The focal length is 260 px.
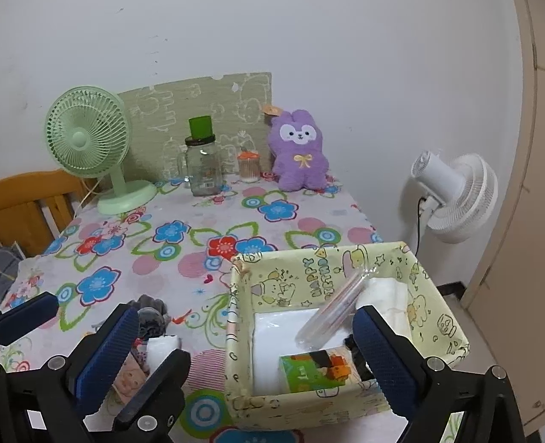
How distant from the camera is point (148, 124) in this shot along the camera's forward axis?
2.084 feet

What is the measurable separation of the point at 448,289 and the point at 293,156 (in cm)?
119.2

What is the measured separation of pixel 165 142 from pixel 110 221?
0.905 feet

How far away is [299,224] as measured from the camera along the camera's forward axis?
494 millimetres

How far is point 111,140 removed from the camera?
450 mm

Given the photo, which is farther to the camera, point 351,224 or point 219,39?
point 219,39

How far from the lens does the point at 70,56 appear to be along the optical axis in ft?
1.55

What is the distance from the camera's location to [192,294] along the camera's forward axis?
1.123ft

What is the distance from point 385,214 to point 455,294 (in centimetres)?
83.5

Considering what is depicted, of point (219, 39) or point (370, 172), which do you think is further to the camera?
point (370, 172)

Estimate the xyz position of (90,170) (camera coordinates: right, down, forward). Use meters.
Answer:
(-0.396, -0.118, 0.469)

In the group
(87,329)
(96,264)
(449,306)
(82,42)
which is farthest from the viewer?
(449,306)

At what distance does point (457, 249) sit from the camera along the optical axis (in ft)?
3.32

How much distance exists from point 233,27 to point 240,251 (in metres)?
0.56

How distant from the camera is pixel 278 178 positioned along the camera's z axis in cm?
68.9

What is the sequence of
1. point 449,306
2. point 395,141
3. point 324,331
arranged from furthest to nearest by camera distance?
1. point 449,306
2. point 395,141
3. point 324,331

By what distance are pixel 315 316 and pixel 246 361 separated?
0.09m

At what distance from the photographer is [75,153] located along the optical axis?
1.400 ft

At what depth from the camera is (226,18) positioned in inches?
20.31

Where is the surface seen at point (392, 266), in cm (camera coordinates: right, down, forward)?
(14.2, 5.0, 28.3)

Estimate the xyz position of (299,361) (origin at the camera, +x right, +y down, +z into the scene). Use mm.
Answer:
(28, 131, 222)

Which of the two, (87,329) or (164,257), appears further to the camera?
(164,257)

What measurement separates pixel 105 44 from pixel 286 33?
19.35 inches
